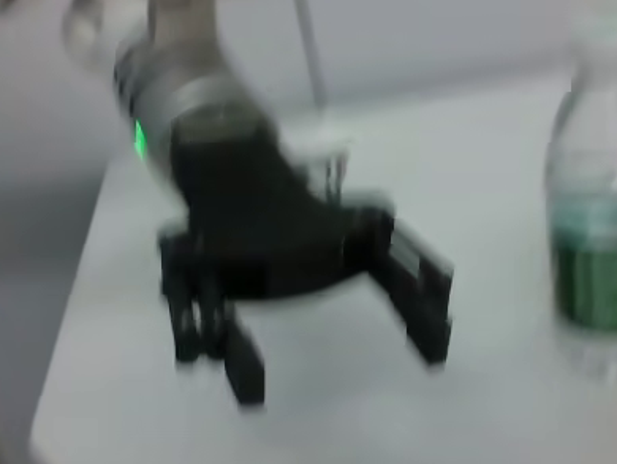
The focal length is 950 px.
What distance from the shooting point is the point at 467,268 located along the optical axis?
22.89 inches

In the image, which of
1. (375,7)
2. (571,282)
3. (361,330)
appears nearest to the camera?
(571,282)

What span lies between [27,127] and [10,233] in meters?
0.109

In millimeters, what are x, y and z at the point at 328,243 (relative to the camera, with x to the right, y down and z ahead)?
(8, 4, 372)

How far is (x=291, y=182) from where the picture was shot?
0.411 metres

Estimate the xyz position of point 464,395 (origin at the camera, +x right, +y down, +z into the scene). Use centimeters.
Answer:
(7.8, 8.2, 47.5)

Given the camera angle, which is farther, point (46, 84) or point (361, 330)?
point (46, 84)

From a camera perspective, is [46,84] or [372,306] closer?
[372,306]

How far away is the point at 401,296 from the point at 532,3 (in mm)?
535

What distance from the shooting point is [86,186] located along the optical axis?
882 millimetres

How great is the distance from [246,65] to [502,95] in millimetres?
225

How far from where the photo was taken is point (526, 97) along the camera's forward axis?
81.2 centimetres

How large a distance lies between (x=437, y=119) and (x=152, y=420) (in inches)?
15.93

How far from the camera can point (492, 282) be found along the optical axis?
56.2 cm

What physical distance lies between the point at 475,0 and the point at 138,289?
40.5 centimetres

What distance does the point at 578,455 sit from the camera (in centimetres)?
42.5

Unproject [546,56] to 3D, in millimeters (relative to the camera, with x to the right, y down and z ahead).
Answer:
(211, -156, 857)

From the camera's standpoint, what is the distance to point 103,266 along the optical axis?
0.661m

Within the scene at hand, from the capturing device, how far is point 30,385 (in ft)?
3.226

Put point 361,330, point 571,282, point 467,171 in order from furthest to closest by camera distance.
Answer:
1. point 467,171
2. point 361,330
3. point 571,282

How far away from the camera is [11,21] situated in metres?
0.805

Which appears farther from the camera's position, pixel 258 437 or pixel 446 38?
pixel 446 38
